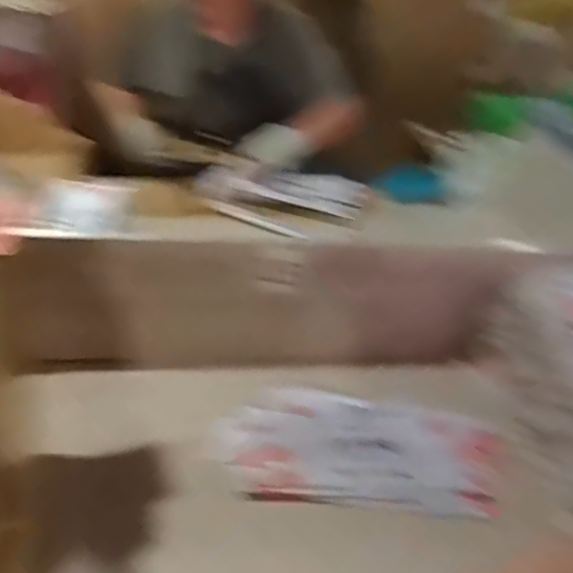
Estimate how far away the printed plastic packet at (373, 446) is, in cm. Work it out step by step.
Edges: (216, 438), (498, 462)
True size ≈ 35.5 cm
Size in the image = √((498 − 216)² + (462 − 438)²) = 283 px
Focal length ≈ 570 px
Depth = focal length × true size ÷ size in the image = 570 × 35.5 ÷ 283 = 71.5 cm
